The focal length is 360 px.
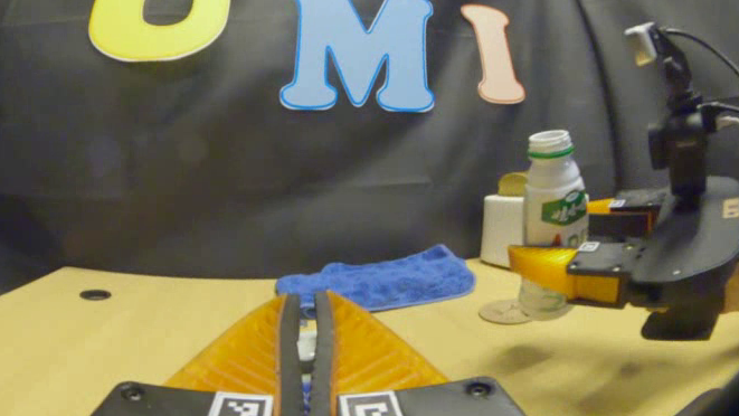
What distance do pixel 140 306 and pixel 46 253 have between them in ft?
0.987

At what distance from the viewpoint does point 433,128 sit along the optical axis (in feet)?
2.549

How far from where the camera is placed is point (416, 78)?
749 millimetres

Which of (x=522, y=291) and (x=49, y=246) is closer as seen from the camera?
(x=522, y=291)

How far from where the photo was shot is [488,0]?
0.817m

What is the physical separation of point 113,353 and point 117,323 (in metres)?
0.098

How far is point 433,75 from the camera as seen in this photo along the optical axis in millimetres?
773

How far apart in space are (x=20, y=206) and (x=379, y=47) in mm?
878

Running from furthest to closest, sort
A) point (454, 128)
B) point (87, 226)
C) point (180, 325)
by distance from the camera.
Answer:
point (454, 128)
point (87, 226)
point (180, 325)

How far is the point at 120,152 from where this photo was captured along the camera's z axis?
1.815 ft

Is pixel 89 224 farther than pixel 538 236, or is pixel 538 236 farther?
pixel 89 224

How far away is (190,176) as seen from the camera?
0.610 meters

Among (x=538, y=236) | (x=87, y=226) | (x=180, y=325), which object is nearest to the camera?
(x=538, y=236)

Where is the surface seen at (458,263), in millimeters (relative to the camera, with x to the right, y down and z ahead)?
(175, 127, 685)

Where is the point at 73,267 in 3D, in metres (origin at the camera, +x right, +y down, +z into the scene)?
(-0.610, 0.187, 0.573)

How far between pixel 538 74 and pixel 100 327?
116.9cm

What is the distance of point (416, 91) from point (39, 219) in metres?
0.875

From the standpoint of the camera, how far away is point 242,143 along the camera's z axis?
636 millimetres

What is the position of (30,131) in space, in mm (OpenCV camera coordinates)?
(-669, -133, 467)

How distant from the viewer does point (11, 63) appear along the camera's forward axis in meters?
0.415

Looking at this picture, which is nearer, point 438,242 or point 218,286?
point 218,286

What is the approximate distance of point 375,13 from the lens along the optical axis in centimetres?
70.2

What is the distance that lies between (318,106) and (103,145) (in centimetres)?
43.7
